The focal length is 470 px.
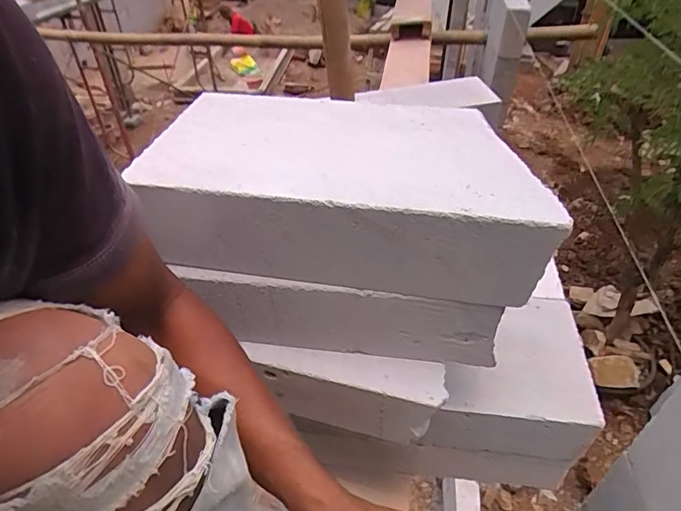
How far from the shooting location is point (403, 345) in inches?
19.60

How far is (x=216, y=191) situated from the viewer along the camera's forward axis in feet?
1.368

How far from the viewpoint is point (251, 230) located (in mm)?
436

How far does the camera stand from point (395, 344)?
49.9 cm

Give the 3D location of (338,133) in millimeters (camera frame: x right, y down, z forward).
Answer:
(-2, -126, 482)

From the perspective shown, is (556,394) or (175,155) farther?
(556,394)

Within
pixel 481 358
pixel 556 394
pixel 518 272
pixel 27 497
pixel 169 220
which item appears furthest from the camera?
pixel 556 394

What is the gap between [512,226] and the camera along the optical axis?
372mm

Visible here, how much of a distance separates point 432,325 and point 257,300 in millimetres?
182

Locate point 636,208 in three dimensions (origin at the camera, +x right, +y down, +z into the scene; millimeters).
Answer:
(1455, -230, 2287)

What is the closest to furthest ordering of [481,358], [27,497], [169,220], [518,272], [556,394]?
[27,497], [518,272], [169,220], [481,358], [556,394]

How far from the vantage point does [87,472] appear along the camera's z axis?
0.634 ft

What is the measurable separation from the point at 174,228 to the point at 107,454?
28.6 centimetres

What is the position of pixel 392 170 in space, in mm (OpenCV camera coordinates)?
(48, -79, 436)

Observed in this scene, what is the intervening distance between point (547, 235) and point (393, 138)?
0.191 meters

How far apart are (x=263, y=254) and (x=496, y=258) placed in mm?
215

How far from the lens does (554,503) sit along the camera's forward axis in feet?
7.992

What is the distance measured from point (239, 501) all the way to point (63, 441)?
0.519 feet

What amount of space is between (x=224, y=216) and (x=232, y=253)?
44mm

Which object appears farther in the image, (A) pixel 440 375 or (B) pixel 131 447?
(A) pixel 440 375

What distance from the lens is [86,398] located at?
0.664ft

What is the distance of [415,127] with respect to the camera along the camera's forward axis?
0.501 metres

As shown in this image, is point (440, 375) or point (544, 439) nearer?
point (440, 375)
